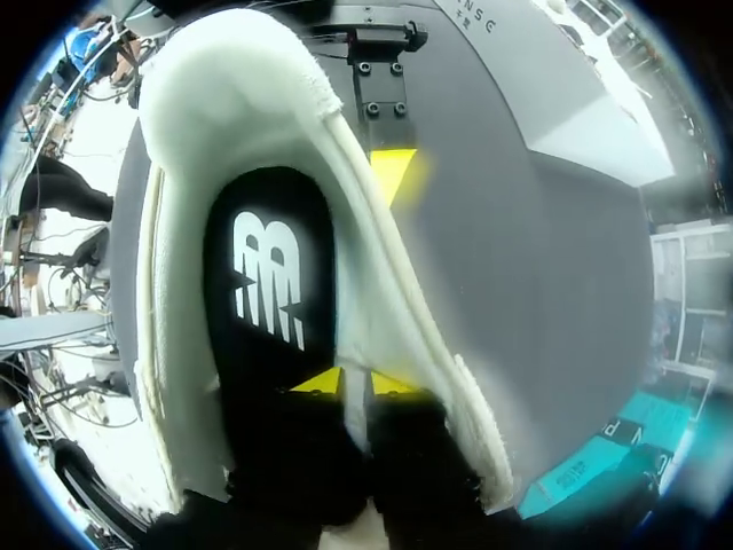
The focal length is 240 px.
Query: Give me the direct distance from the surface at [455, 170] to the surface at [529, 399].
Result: Estimated: 18.4 cm.
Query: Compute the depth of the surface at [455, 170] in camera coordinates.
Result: The camera is 13.9 cm from the surface at [455, 170].
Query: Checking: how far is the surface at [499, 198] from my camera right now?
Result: Roughly 14.1 cm.
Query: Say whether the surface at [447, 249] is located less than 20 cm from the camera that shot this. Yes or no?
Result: yes
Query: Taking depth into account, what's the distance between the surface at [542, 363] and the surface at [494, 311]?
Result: 7.2 cm
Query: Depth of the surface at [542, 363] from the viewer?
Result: That's 14.0 cm.
